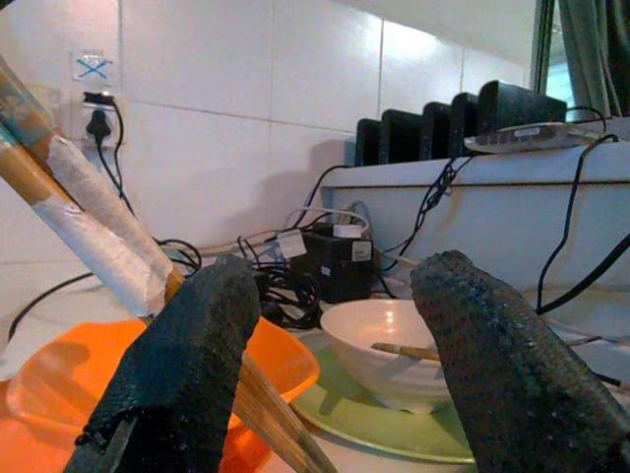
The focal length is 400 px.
Find the depth of the white bowl at <396, 376>. (Unit: inches)
11.2

The green plate at <394, 420> is how far from the camera in inches?
12.1

Estimate the distance that separates the green plate at <394, 420> and the white bowl at <396, 376>. (Unit: inches)
1.9

Which is nearer in depth, point <231, 359> or point <365, 443>?
point <231, 359>

